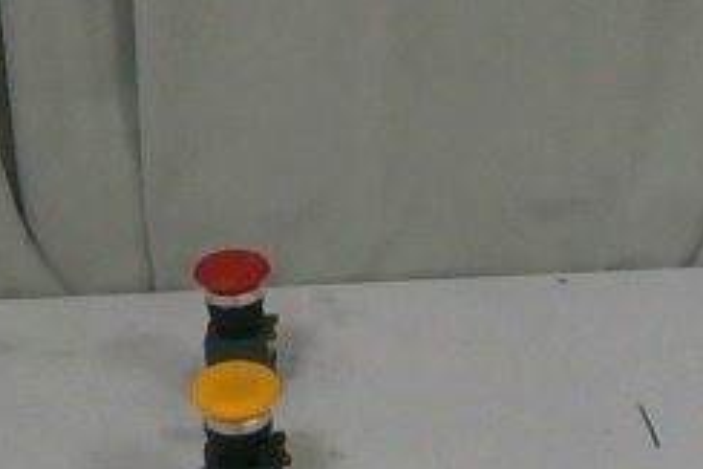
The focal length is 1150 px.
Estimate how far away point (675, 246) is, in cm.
70.4
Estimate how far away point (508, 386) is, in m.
0.61
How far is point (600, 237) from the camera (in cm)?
69.5
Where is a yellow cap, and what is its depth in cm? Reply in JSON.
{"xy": [234, 392], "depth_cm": 47.7}
